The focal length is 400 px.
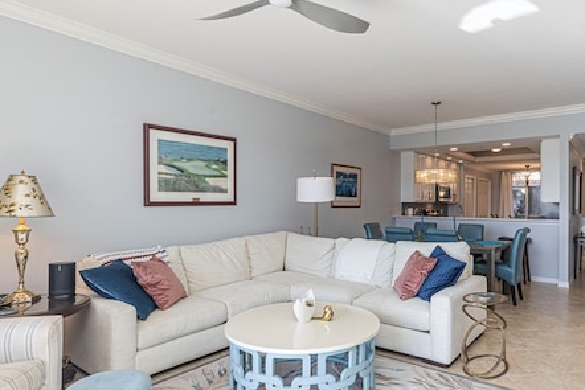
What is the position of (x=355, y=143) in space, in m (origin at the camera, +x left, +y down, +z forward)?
(-1.06, -0.84, 6.44)

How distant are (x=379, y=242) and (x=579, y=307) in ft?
8.99

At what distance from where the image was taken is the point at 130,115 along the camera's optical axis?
377cm

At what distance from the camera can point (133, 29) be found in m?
3.42

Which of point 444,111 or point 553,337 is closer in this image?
point 553,337

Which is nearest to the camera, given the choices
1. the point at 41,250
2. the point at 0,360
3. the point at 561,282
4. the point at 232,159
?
the point at 0,360

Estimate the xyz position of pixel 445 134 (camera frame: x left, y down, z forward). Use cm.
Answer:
(-261, -103, 646)

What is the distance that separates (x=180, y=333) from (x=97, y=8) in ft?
8.01

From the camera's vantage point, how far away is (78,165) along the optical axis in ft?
11.3

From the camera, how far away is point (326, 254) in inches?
172

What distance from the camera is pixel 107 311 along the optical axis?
108 inches

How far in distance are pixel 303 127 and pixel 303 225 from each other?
135 centimetres

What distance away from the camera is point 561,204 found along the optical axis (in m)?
5.41

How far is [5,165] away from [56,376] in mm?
1607

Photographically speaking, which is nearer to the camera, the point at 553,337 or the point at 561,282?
the point at 553,337

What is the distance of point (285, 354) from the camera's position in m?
2.21

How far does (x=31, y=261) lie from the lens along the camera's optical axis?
316cm

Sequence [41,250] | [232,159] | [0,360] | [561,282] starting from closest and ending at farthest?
1. [0,360]
2. [41,250]
3. [232,159]
4. [561,282]

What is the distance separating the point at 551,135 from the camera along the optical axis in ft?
17.8

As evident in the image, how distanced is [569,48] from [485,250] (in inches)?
91.3

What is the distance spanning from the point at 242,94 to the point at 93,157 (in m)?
1.82

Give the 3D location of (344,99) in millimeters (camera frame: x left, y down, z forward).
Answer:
(-722, -1268, 5260)

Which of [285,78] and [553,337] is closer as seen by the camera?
[553,337]
